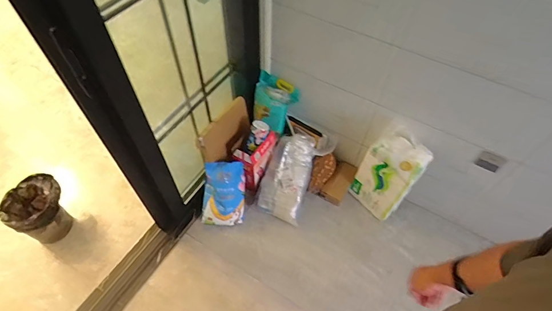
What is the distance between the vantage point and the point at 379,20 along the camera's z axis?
1222 mm

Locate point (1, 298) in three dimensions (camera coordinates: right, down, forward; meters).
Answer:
(-1.293, 0.674, 1.569)

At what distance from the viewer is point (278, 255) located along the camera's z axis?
1.704m

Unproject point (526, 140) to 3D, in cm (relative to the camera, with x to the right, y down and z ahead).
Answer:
(97.1, -5.7, 129.4)

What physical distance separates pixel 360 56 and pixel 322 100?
0.352m

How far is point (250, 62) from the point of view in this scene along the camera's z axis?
175.8cm

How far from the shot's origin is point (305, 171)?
1826 mm

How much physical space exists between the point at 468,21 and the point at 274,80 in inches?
38.66

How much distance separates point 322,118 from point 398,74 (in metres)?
0.512

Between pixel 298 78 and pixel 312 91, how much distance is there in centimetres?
10.3

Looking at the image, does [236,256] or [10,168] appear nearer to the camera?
[236,256]

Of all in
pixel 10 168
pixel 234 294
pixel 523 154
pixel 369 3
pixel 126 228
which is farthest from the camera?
pixel 10 168

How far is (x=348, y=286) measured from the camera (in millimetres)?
1638

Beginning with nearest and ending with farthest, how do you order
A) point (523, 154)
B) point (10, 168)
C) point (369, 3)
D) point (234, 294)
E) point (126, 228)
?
point (369, 3) → point (523, 154) → point (234, 294) → point (126, 228) → point (10, 168)

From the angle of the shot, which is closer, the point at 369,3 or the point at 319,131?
the point at 369,3

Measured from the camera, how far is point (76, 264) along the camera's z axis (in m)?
1.682

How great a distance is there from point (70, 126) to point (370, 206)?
2.056 meters

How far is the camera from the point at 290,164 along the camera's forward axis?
179.2 centimetres

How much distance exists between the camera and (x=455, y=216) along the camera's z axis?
1.756 meters

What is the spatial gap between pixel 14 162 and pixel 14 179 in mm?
109

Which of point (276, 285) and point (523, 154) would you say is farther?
point (276, 285)

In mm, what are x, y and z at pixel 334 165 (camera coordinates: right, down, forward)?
(333, 57, 1894)

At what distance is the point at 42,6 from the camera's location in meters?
0.758
